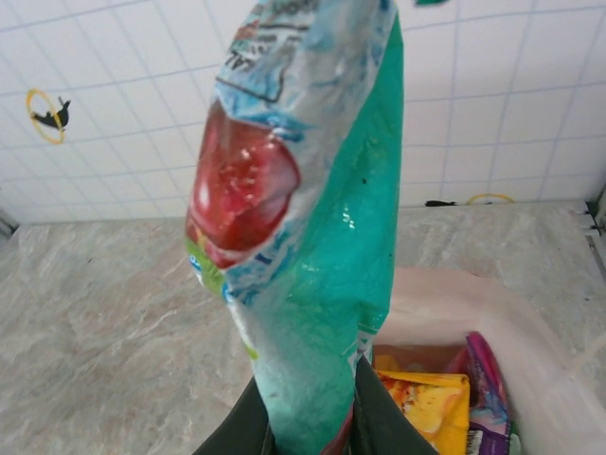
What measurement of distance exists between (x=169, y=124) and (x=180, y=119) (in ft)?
0.083

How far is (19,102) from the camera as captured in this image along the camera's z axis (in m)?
0.594

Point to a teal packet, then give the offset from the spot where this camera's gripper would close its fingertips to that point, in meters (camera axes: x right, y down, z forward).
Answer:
(321, 236), offset (0.001, -0.033, -0.019)

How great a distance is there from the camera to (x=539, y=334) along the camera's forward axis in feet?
0.710

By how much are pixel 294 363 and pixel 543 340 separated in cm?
20.9

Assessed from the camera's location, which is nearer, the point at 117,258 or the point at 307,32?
the point at 307,32

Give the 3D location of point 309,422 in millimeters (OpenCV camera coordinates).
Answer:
(0, 35, 67)

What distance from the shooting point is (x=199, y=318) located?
0.574 m

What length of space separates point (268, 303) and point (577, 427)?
224 mm

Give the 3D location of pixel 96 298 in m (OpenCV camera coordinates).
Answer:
(-0.372, 0.124, 0.649)

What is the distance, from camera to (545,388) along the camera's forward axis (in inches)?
8.85

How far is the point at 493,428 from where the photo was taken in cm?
26.0

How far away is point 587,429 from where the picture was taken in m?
0.190

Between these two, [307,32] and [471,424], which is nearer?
[307,32]

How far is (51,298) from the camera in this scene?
26.52 inches

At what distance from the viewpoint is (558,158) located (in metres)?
0.535

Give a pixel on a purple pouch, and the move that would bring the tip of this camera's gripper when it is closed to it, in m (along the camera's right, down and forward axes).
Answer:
(489, 398), offset (0.136, 0.094, 0.182)

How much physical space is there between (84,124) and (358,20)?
67.9 centimetres

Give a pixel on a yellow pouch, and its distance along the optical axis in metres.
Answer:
(431, 402), 0.272 metres

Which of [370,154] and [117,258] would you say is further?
[117,258]
